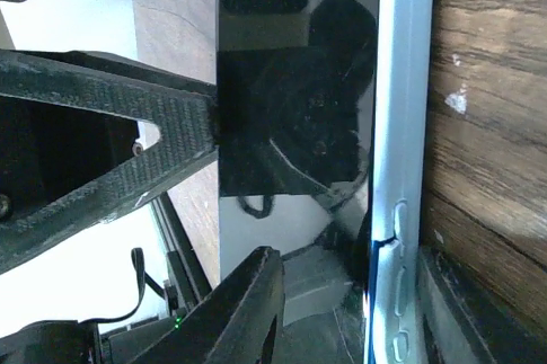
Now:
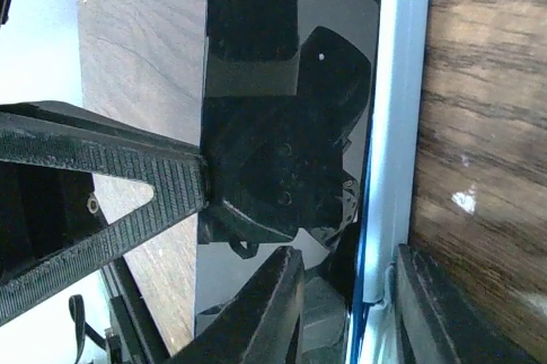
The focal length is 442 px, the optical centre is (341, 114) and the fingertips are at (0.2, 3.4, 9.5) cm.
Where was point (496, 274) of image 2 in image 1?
[486, 170]
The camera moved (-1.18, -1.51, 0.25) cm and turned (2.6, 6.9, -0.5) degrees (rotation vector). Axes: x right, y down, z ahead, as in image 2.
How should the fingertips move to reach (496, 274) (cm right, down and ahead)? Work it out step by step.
Match in image 1: (486, 170)
Lens distortion: small
Without the rotation = (486, 170) rotated by (-2.6, -6.9, 0.5) degrees = (429, 189)
Parallax in y = 189 - 274 = -85 px
Pixels from centre = 189 - 114 = 75 px
Depth = (focal length * move down - pixels from centre * move ahead) / parallax = (442 * (-1.51) - 75 * 0.25) / (-85) = (-667.42 - 18.75) / (-85) = -686.17 / (-85) = 8.1 cm
Right of the camera = (x - centre x) * depth / focal length = (496 - 341) * 8.1 / 442 = 2.8 cm
Down from the camera = (y - centre y) * depth / focal length = (274 - 114) * 8.1 / 442 = 2.9 cm
From the fingertips = (right, down, depth) - fingertips = (2.8, 2.9, 8.1) - (0.2, 3.4, 9.5) = (2.6, -0.5, -1.4) cm
If I closed now, would that point be between the fingertips? maybe
